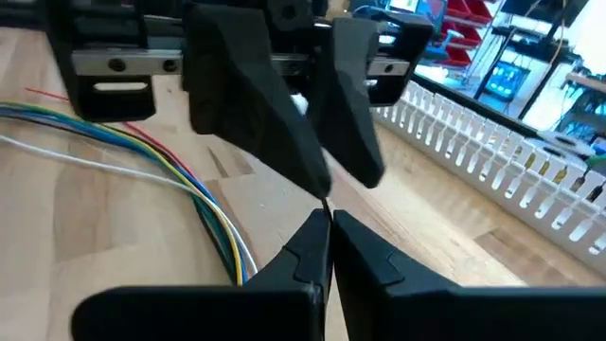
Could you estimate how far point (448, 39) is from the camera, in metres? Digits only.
3.373
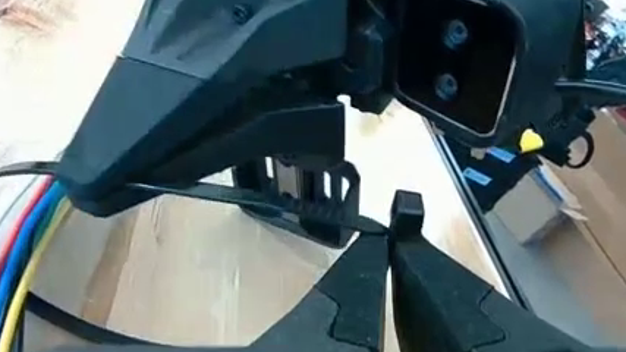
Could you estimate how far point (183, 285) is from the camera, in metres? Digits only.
0.175
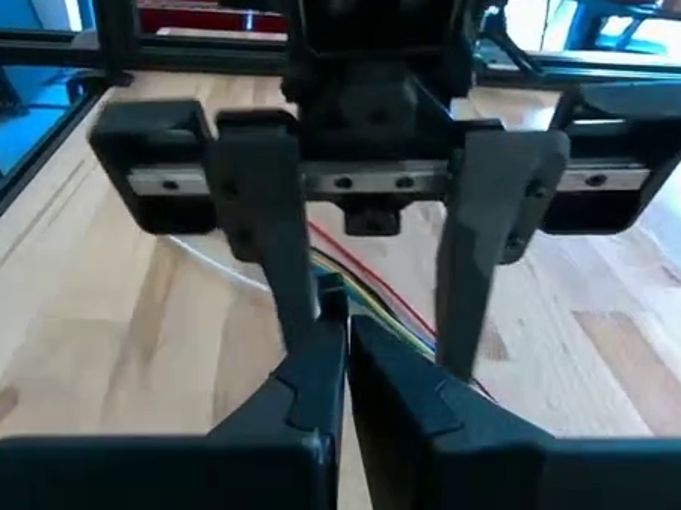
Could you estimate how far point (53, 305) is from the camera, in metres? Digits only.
0.225
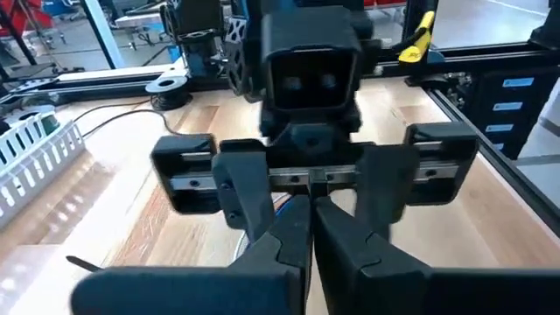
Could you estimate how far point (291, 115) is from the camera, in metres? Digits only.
0.155
